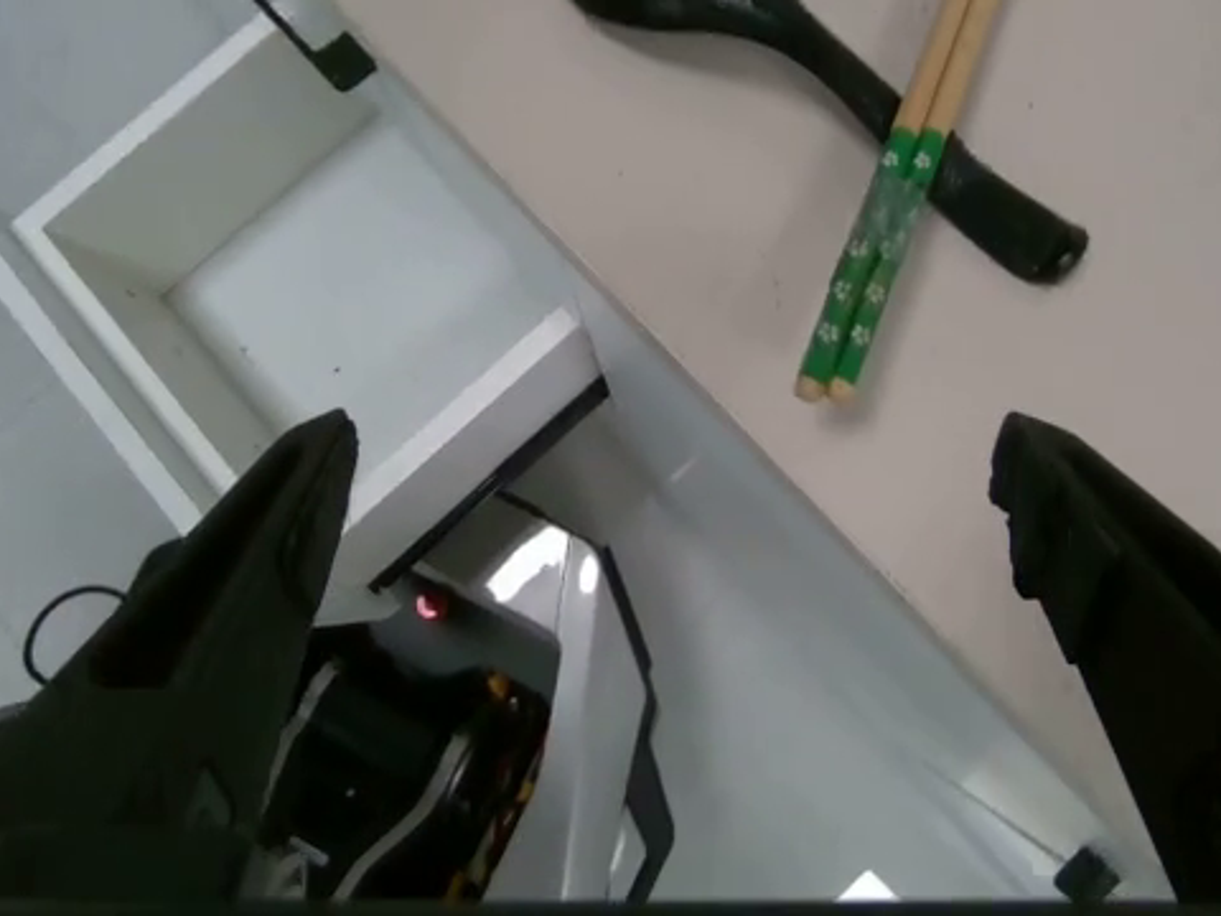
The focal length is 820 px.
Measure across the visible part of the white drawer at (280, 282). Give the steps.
Physical size ≈ 35.1 cm
Edge pixels: (144, 112), (457, 503)
Size in the image = √((457 - 144)² + (503 - 112)²) = 501 px
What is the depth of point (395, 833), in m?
0.76
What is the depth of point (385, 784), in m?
0.79
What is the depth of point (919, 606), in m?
0.21
